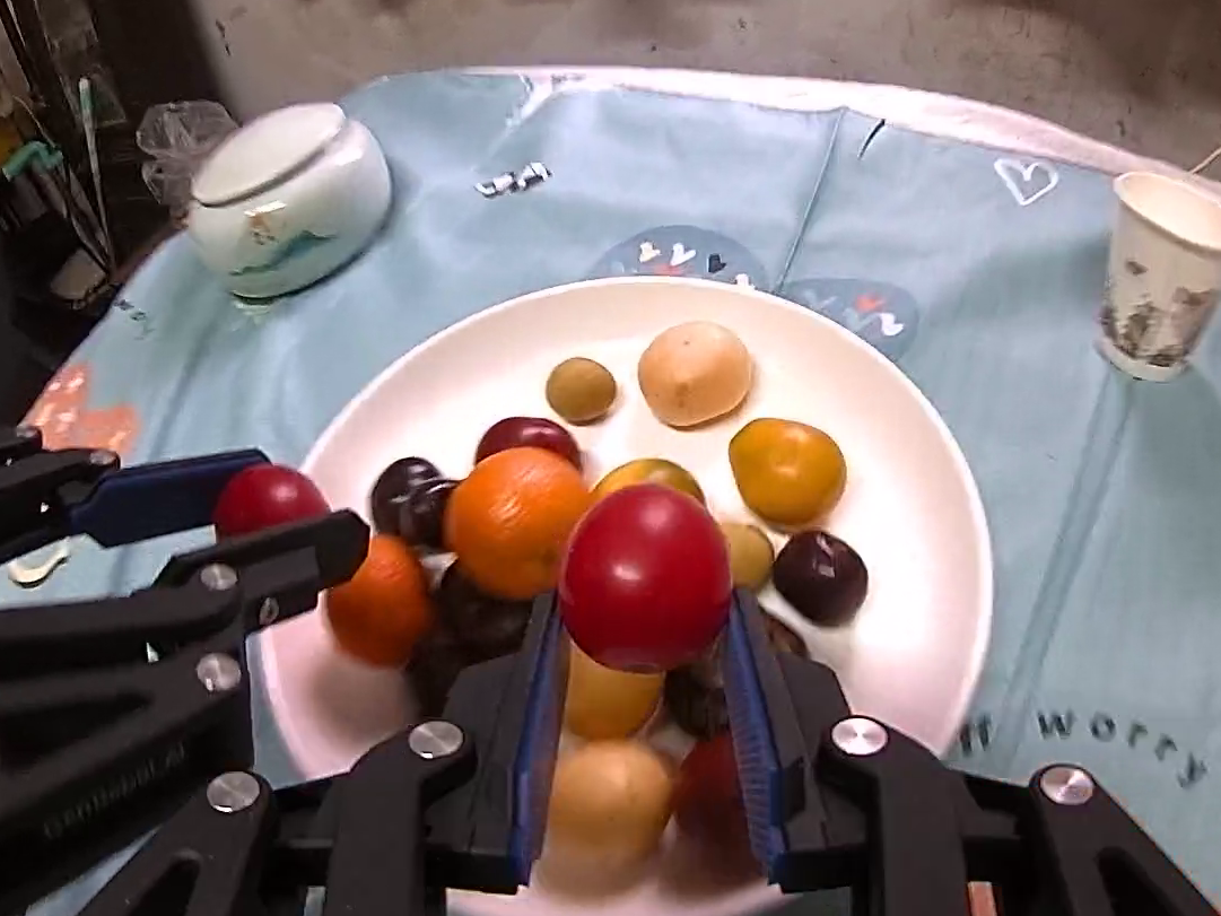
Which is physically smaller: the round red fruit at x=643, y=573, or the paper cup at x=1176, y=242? The round red fruit.
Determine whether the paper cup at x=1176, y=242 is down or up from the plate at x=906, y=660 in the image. Up.
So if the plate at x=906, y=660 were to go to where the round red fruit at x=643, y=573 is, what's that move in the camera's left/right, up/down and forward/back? 0.082 m to the left / 0.051 m up / 0.096 m back.
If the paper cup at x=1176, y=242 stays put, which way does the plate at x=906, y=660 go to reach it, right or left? Right.
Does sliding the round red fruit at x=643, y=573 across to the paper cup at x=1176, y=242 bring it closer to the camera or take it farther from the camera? Farther.
